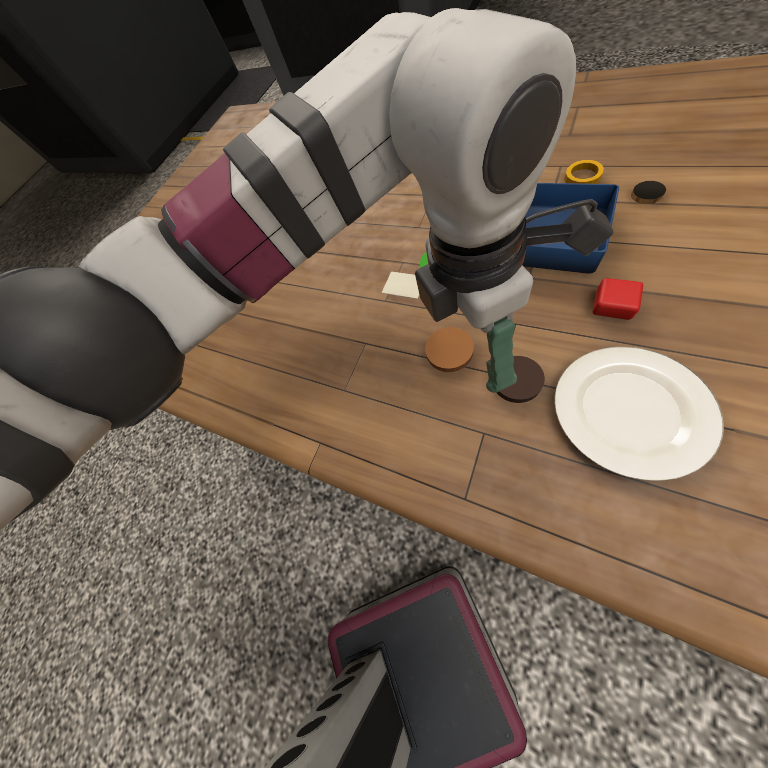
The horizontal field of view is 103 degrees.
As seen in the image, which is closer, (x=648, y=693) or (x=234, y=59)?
(x=648, y=693)

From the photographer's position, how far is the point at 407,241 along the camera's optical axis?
0.588 meters

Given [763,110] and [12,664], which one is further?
[12,664]

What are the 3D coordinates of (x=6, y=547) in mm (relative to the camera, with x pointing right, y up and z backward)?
(-1968, -852, -1582)

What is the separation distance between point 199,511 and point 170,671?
0.567 m

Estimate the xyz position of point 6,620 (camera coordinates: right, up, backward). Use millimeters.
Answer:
(-1760, -1103, -1415)

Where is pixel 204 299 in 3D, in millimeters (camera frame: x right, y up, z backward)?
(-96, 45, -163)

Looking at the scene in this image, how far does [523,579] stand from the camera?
1.018 m

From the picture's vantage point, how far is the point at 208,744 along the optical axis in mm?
1044

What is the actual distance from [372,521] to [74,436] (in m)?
1.200

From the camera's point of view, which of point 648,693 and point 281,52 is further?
point 281,52

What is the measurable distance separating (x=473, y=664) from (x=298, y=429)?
801 mm

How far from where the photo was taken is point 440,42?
5.06 inches

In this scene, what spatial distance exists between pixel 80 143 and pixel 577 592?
4.684 meters

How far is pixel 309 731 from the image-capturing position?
0.534 m

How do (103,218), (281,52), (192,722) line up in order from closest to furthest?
(192,722) < (281,52) < (103,218)

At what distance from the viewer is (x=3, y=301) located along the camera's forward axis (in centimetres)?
12.6

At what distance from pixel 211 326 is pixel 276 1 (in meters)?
3.522

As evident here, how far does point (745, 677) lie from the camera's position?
820mm

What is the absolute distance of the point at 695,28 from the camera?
1.908 m

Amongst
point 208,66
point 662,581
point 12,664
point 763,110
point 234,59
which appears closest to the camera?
point 662,581

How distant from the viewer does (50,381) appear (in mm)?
130

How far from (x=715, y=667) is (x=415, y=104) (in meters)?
1.463
